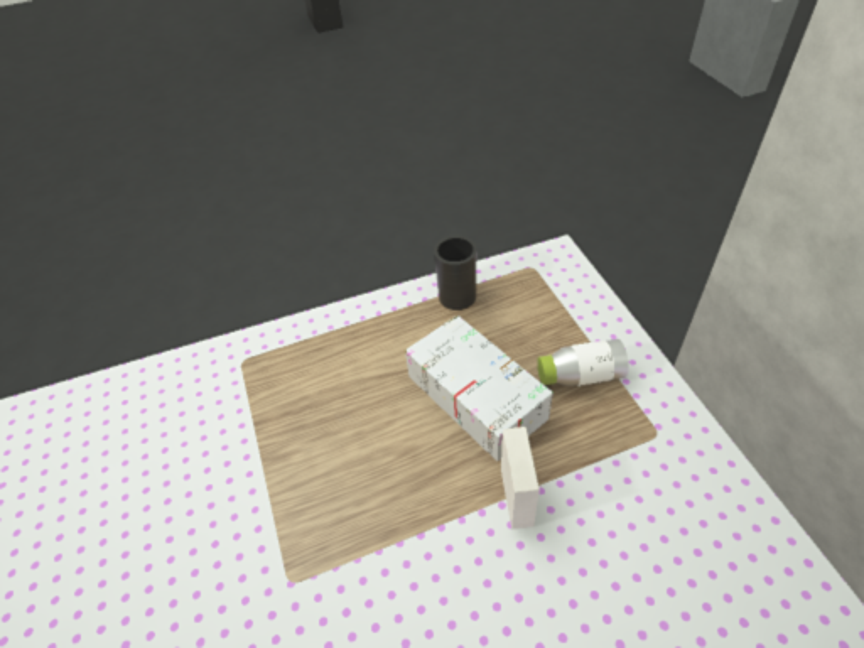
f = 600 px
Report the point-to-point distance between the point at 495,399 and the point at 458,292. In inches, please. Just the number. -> 6.5
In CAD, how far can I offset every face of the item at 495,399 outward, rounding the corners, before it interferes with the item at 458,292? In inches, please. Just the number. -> 1.9
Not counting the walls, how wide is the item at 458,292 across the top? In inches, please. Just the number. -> 1.6
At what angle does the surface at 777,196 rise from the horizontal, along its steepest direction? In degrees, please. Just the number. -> 90
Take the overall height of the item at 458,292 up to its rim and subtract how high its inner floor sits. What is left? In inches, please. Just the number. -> 2.8
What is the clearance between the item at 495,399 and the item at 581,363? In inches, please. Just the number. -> 0.7
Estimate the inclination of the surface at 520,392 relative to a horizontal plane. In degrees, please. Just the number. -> 0
